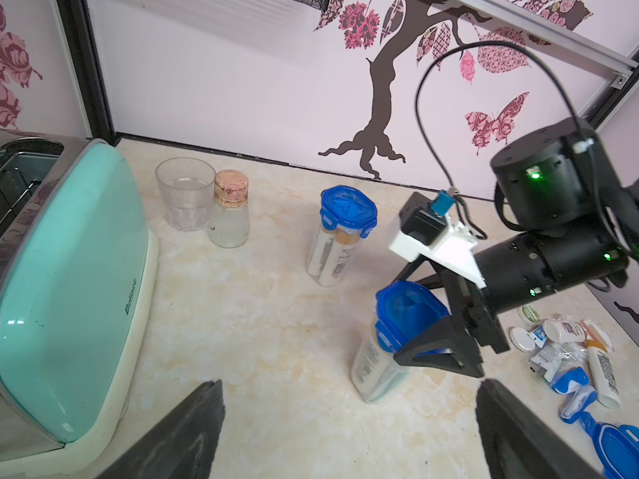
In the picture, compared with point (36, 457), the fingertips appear higher.
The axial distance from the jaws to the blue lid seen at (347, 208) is 0.33 m.
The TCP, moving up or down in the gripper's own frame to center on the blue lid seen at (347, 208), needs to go 0.07 m down.
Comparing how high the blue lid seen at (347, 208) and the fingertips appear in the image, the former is higher.
